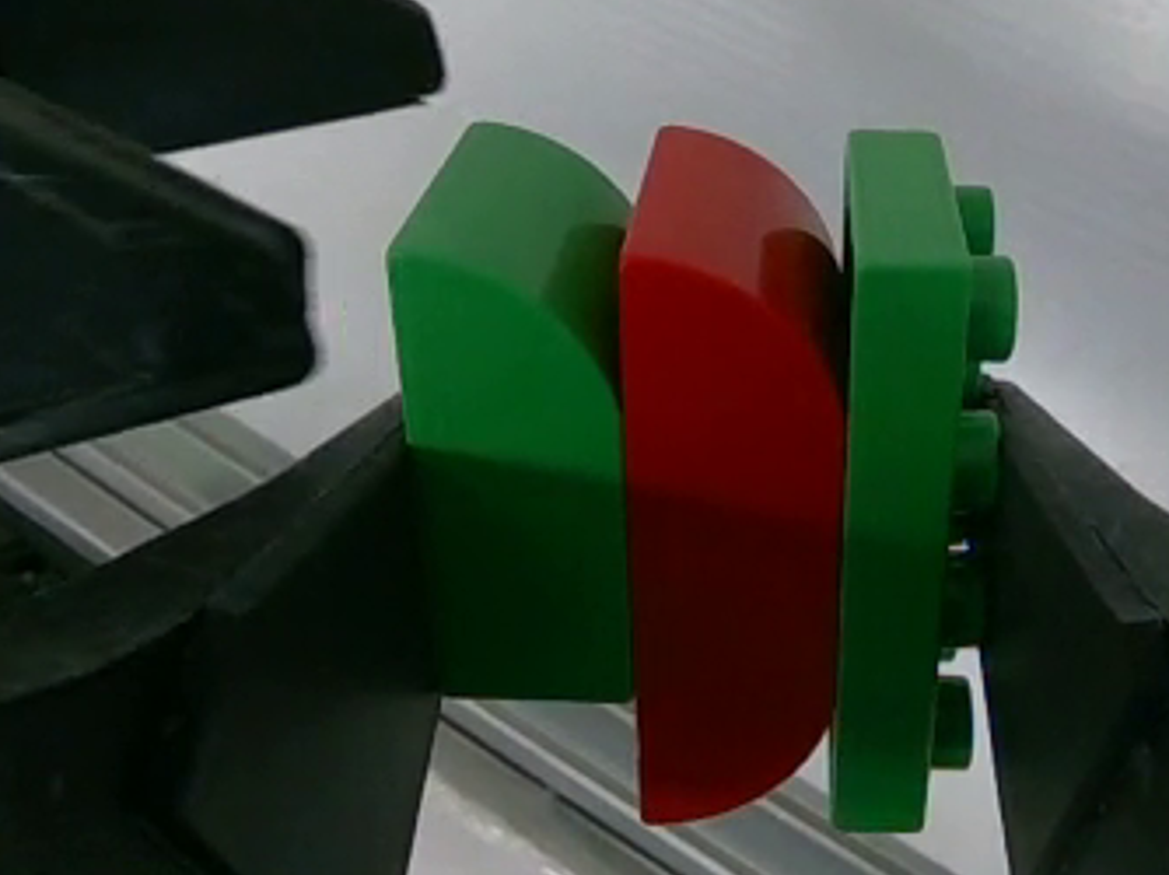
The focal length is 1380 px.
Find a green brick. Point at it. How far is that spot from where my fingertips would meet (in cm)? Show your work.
Where the fingertips would meet: pixel (715, 412), depth ≈ 14.9 cm
Green brick: pixel (509, 246), depth ≈ 11.8 cm
Ahead = object depth - fingertip depth = 11.8 - 14.9 = -3.1 cm
Right of the fingertips ≈ -1.7 cm
Down from the fingertips ≈ -1.8 cm
Straight-line distance = √(ahead² + right² + down²) = √((-3.1)² + (-1.7)² + (-1.8)²) = 4.0 cm
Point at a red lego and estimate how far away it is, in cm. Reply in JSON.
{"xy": [733, 323], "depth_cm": 11.3}
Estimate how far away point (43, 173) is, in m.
0.10
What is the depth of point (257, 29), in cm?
19.1
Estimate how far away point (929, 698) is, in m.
0.13
